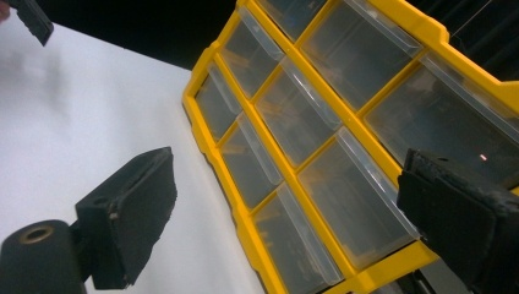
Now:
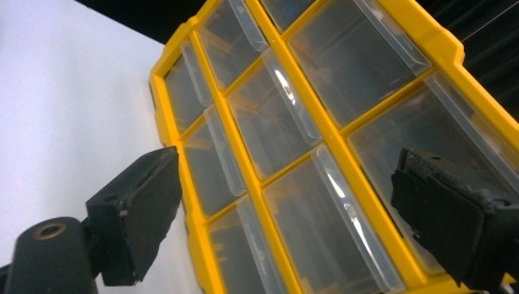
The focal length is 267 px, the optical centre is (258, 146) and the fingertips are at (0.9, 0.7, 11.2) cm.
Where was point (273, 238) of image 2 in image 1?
[313, 214]
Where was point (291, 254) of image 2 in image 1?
[331, 225]
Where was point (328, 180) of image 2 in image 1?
[354, 156]
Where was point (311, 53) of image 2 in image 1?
[321, 55]
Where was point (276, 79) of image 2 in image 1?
[295, 80]
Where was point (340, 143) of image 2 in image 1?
[358, 124]
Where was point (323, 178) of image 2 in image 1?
[349, 155]
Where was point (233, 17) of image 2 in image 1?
[249, 36]
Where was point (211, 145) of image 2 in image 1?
[244, 148]
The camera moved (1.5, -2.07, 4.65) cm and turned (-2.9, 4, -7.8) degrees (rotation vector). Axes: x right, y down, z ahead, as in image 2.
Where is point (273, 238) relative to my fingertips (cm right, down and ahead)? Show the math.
Match in image 1: (313, 214)
Lens distortion: small
Corrected for the turn = (313, 214) rotated by (2.9, -4, 7.8) degrees = (285, 205)
Parallax in y = 205 - 238 = -33 px
Pixels from centre = 205 - 146 = 59 px
Depth = (focal length * move down - pixels from centre * move ahead) / parallax = (267 * (-2.07) - 59 * 4.65) / (-33) = (-552.69 - 274.35) / (-33) = -827.04 / (-33) = 25.1 cm
Right of the camera = (x - centre x) * depth / focal length = (273 - 258) * 25.1 / 267 = 1.4 cm
Down from the camera = (y - centre y) * depth / focal length = (238 - 146) * 25.1 / 267 = 8.6 cm
From the fingertips = (right, down, depth) - fingertips = (1.4, 8.6, 25.1) - (0.9, 0.7, 11.2) = (0.5, 7.9, 13.9) cm
Is that point where the fingertips would close? no
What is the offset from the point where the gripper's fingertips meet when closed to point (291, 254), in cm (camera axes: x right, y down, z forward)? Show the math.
Match in image 1: (331, 225)
Lens distortion: small
Corrected for the turn = (331, 225) rotated by (2.9, -4, 7.8) degrees = (300, 217)
Parallax in y = 217 - 254 = -37 px
Pixels from centre = 217 - 146 = 71 px
Depth = (focal length * move down - pixels from centre * move ahead) / parallax = (267 * (-2.07) - 71 * 4.65) / (-37) = (-552.69 - 330.15) / (-37) = -882.84 / (-37) = 23.9 cm
Right of the camera = (x - centre x) * depth / focal length = (291 - 258) * 23.9 / 267 = 3.0 cm
Down from the camera = (y - centre y) * depth / focal length = (254 - 146) * 23.9 / 267 = 9.7 cm
From the fingertips = (right, down, depth) - fingertips = (3.0, 9.7, 23.9) - (0.9, 0.7, 11.2) = (2.1, 9.0, 12.7) cm
Is that point where the fingertips would close? no
